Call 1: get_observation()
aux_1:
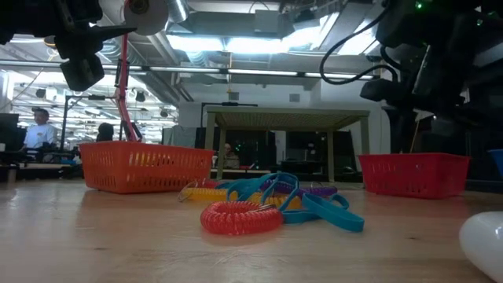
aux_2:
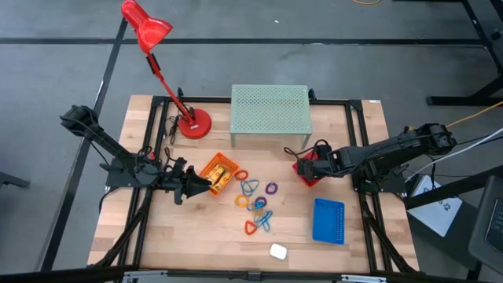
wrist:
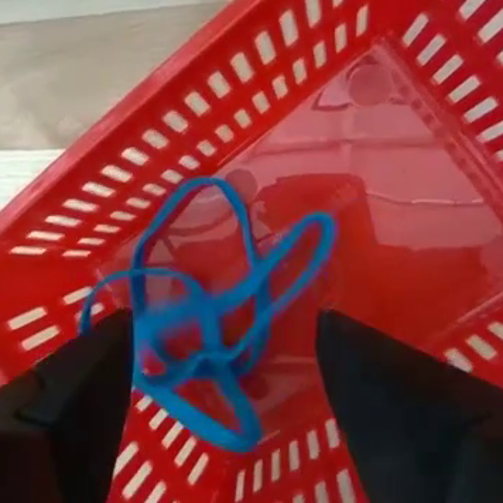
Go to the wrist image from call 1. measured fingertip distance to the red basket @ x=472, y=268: 81 millimetres
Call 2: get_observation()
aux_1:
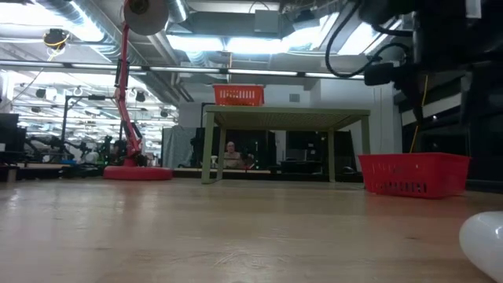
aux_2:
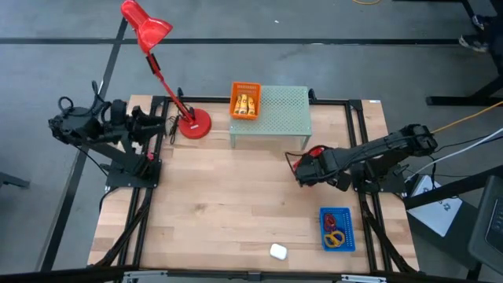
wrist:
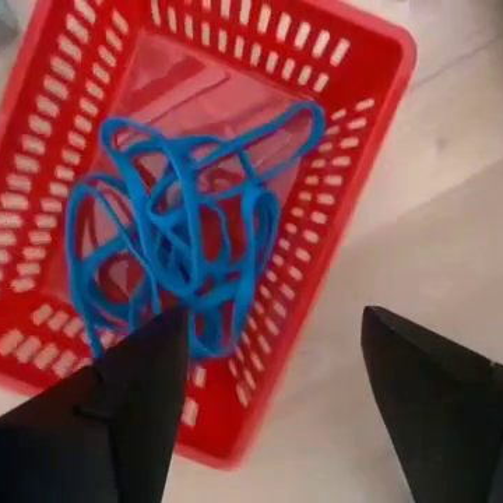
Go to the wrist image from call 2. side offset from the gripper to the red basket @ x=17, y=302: 98 millimetres left
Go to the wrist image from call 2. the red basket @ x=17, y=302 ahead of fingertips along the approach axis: 65 millimetres
